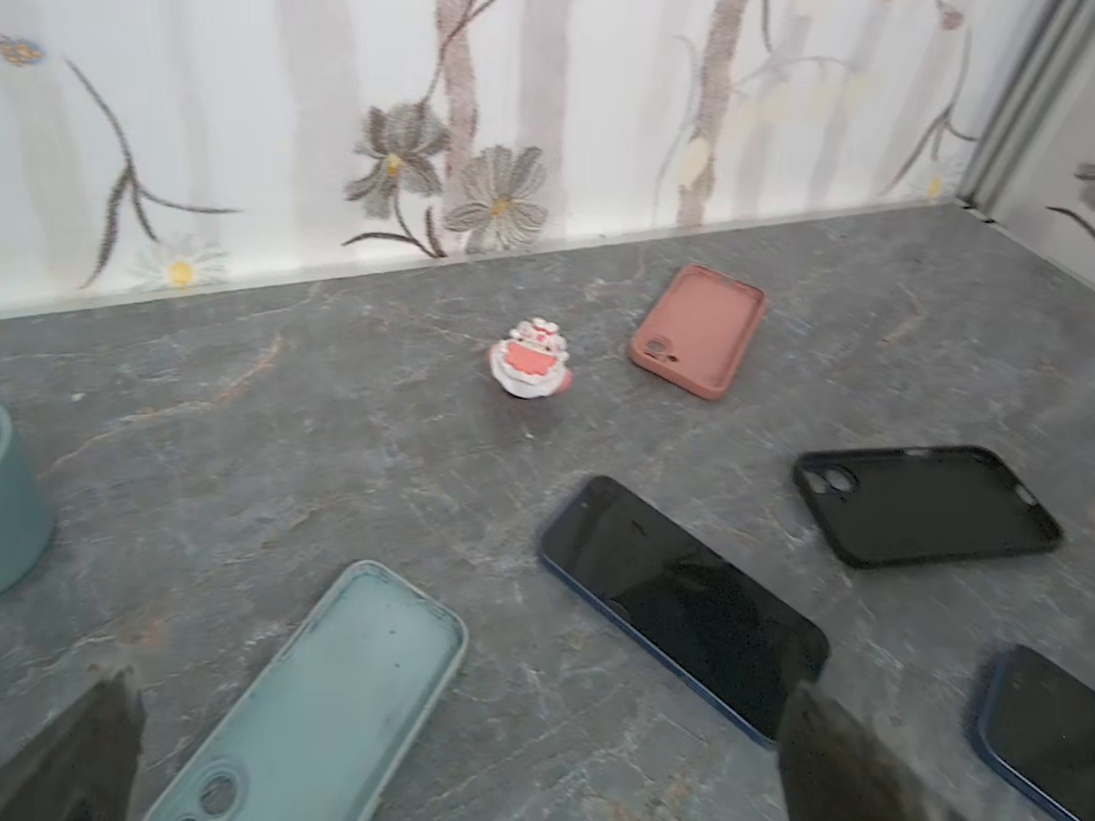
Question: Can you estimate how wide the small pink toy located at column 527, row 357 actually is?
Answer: 5.5 cm

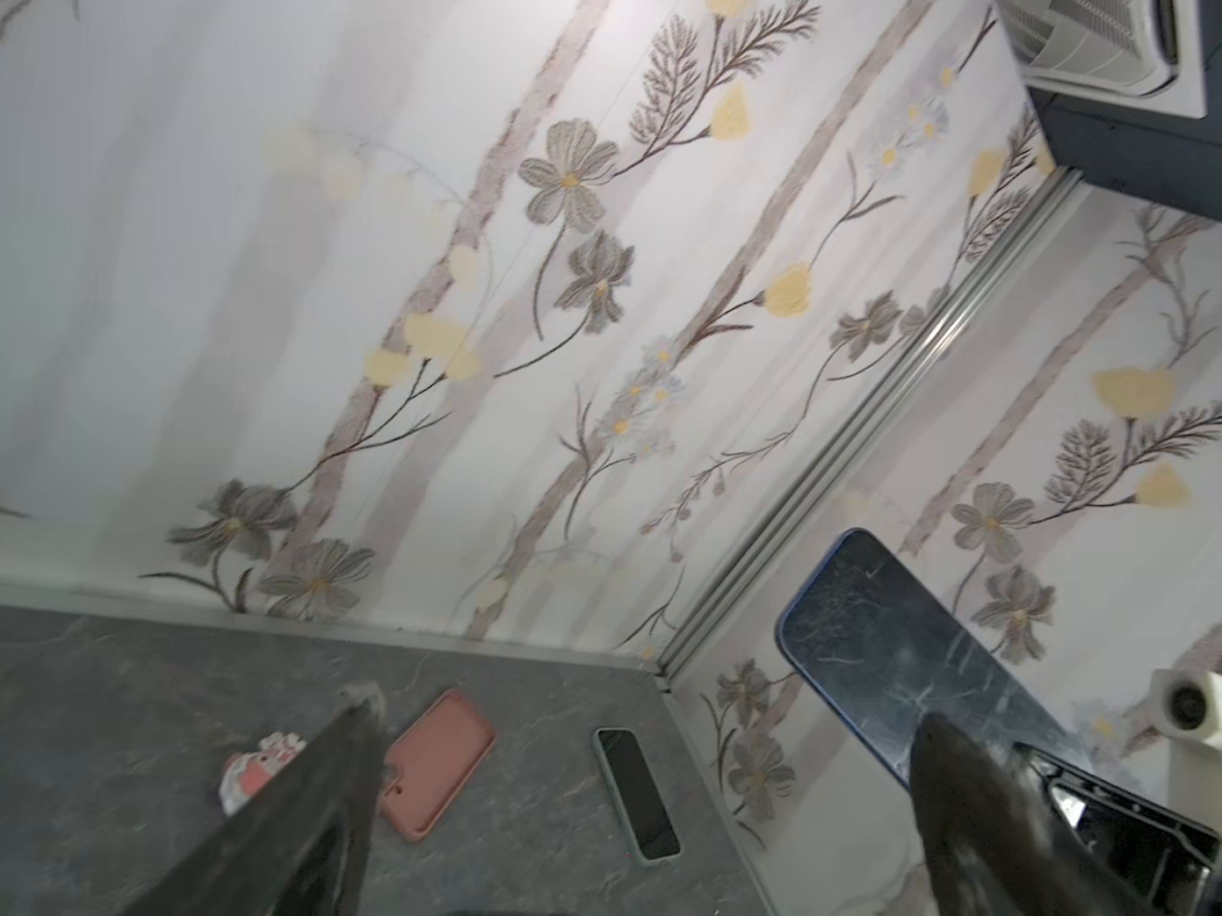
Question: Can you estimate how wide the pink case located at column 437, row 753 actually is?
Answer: 7.7 cm

